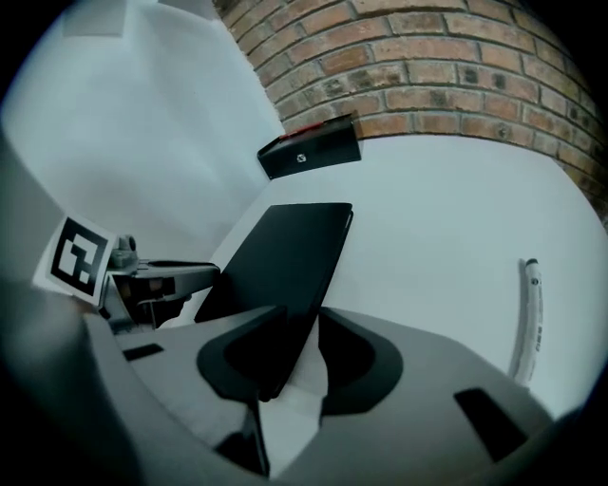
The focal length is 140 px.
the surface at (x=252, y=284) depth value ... 148mm.
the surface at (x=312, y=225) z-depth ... 174mm.
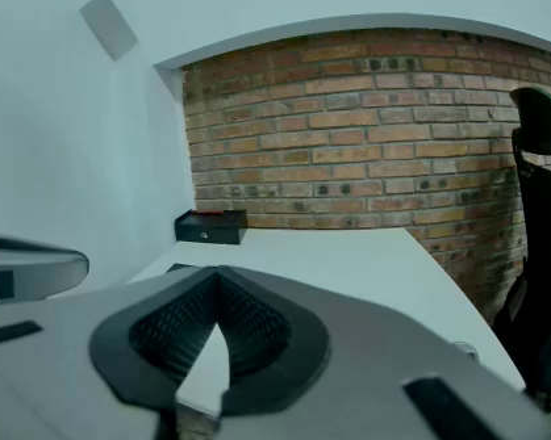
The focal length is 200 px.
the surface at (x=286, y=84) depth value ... 583mm.
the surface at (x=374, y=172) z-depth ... 660mm.
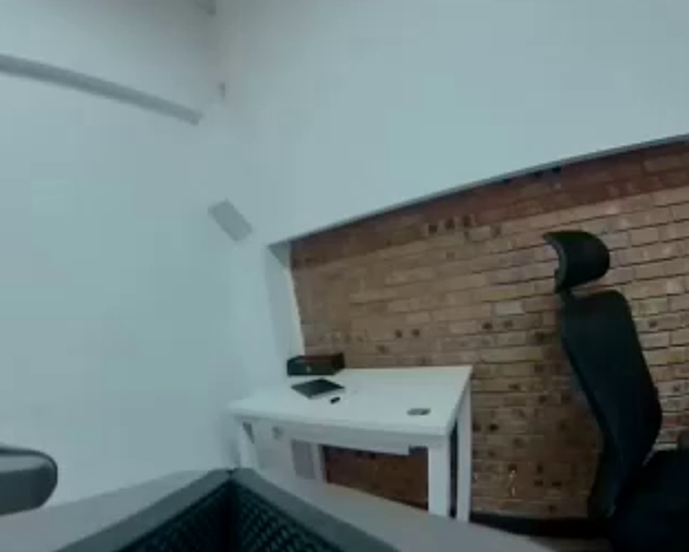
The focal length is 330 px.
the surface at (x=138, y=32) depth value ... 1250mm.
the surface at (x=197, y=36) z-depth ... 1603mm.
